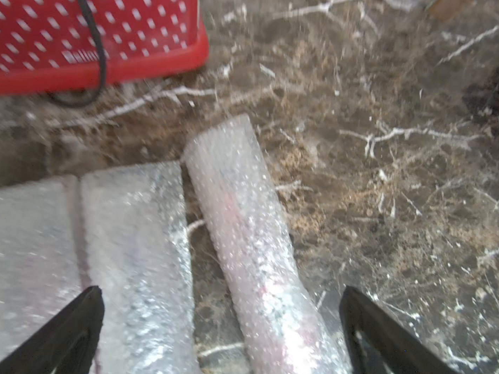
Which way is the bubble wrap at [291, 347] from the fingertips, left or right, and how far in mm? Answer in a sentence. The lateral move that lines the hand up with the bubble wrap at [291, 347] is 55mm right.
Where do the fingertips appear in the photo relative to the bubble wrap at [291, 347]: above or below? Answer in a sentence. The fingertips appear above the bubble wrap at [291, 347] in the photo.
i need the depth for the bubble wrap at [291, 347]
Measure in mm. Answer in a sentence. In this image, the depth of the bubble wrap at [291, 347] is roughly 188mm.
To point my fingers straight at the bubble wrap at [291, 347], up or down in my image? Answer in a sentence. In the camera picture, the jaws need to travel toward the bubble wrap at [291, 347] by going down.
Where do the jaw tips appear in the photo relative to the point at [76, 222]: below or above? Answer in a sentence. In the photo, the jaw tips are below the point at [76, 222].
